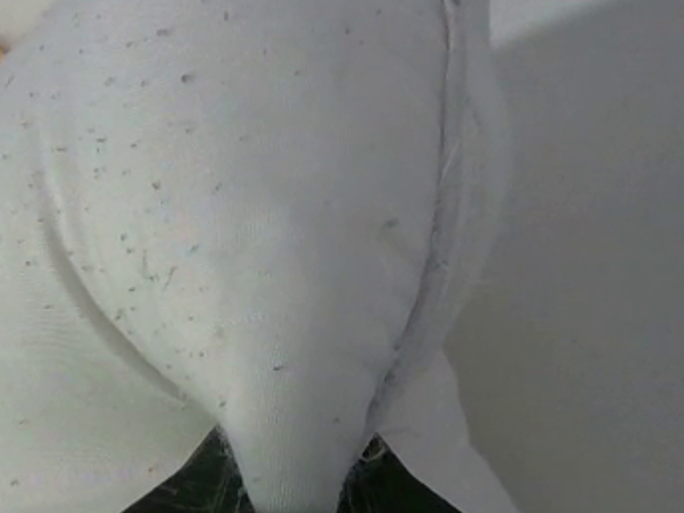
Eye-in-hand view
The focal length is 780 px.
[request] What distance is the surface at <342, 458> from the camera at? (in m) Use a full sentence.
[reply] The estimated depth of the surface at <342, 458> from the camera is 0.106 meters.
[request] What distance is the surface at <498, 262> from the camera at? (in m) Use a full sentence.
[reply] The estimated depth of the surface at <498, 262> from the camera is 0.266 meters.
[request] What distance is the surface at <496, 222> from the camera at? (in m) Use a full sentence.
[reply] The estimated depth of the surface at <496, 222> from the camera is 0.266 meters.
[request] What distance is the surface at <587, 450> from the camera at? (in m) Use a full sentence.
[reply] The estimated depth of the surface at <587, 450> from the camera is 0.250 meters.
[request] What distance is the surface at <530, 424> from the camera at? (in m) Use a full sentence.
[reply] The estimated depth of the surface at <530, 424> from the camera is 0.261 meters.
